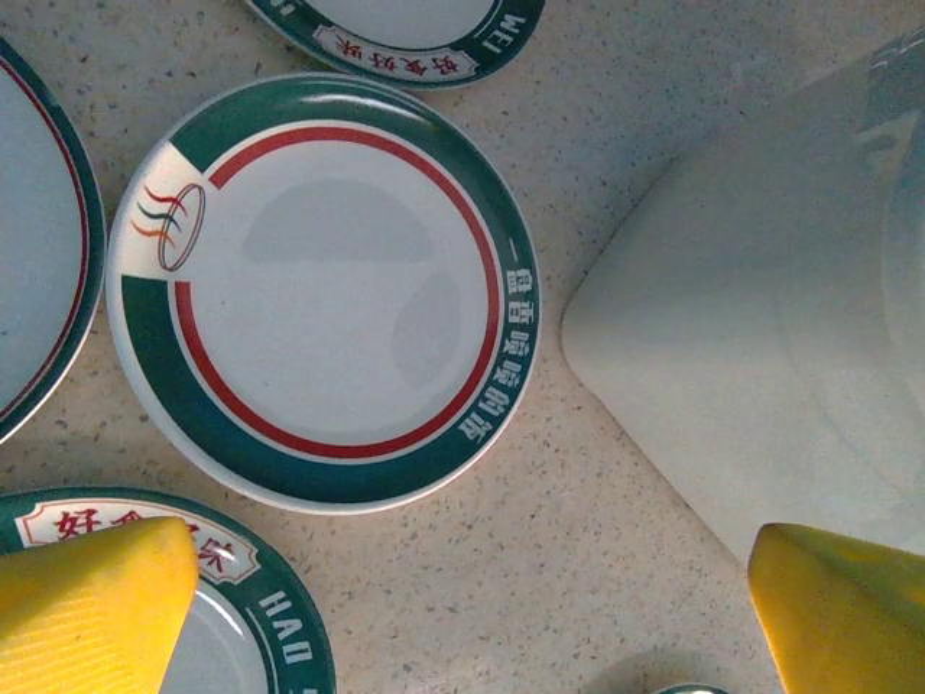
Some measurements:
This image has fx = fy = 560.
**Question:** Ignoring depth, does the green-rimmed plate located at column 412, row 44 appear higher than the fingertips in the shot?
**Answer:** Yes.

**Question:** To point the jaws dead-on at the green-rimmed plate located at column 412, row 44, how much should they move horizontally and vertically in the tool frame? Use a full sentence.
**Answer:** The alignment correction needed for the green-rimmed plate located at column 412, row 44 in the gripper's frame is 29 mm left and 80 mm up.

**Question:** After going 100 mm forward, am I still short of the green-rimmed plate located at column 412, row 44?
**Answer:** yes

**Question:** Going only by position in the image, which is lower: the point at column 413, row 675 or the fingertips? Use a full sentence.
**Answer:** In the image, the point at column 413, row 675 appears lower than the fingertips.

